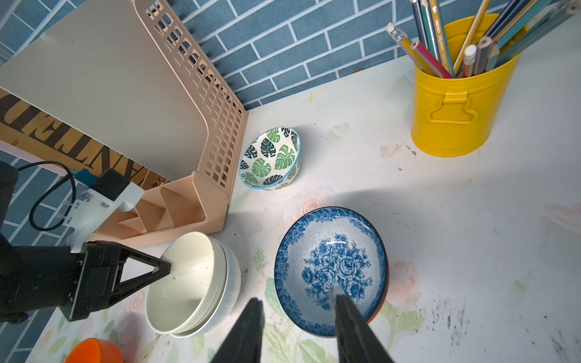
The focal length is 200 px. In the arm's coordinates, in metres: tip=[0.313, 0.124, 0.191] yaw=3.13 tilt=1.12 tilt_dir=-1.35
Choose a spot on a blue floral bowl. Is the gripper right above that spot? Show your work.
Blue floral bowl: at (330, 266)
Where the gripper would land: (364, 325)
Gap right in the picture ≈ -0.025 m
Gap up in the picture ≈ 0.057 m
Picture right, in the arm's axes = (cos(yaw), sin(yaw)) = (cos(3.13), sin(3.13)) = (-1.000, 0.012)
Picture up, in the arm's axes = (-sin(yaw), cos(yaw)) = (-0.012, -1.000)
Move = gap right × picture right + gap up × picture up = -0.025 × (-1.000, 0.012) + 0.057 × (-0.012, -1.000) = (0.024, -0.057) m
Target = tip + move = (0.313, 0.124) + (0.024, -0.057) = (0.337, 0.067) m
Length of the move = √(0.024² + (-0.057)²) = 0.062 m
Lined up (within 0.02 m)? 0.062 ≥ 0.02, so no
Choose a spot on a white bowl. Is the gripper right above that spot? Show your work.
White bowl: at (233, 282)
Where the gripper would land: (364, 325)
Gap right in the picture ≈ -0.151 m
Gap up in the picture ≈ 0.043 m
Picture right, in the arm's axes = (cos(yaw), sin(yaw)) = (cos(3.13), sin(3.13)) = (-1.000, 0.012)
Picture up, in the arm's axes = (-sin(yaw), cos(yaw)) = (-0.012, -1.000)
Move = gap right × picture right + gap up × picture up = -0.151 × (-1.000, 0.012) + 0.043 × (-0.012, -1.000) = (0.150, -0.045) m
Target = tip + move = (0.313, 0.124) + (0.150, -0.045) = (0.463, 0.079) m
Length of the move = √(0.150² + (-0.045)²) = 0.157 m
Lined up (within 0.02 m)? 0.157 ≥ 0.02, so no
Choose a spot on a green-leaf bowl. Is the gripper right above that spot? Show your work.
Green-leaf bowl: at (270, 158)
Where the gripper would land: (364, 325)
Gap right in the picture ≈ -0.130 m
Gap up in the picture ≈ 0.269 m
Picture right, in the arm's axes = (cos(yaw), sin(yaw)) = (cos(3.13), sin(3.13)) = (-1.000, 0.012)
Picture up, in the arm's axes = (-sin(yaw), cos(yaw)) = (-0.012, -1.000)
Move = gap right × picture right + gap up × picture up = -0.130 × (-1.000, 0.012) + 0.269 × (-0.012, -1.000) = (0.127, -0.271) m
Target = tip + move = (0.313, 0.124) + (0.127, -0.271) = (0.440, -0.147) m
Length of the move = √(0.127² + (-0.271)²) = 0.299 m
Lined up (within 0.02 m)? 0.299 ≥ 0.02, so no
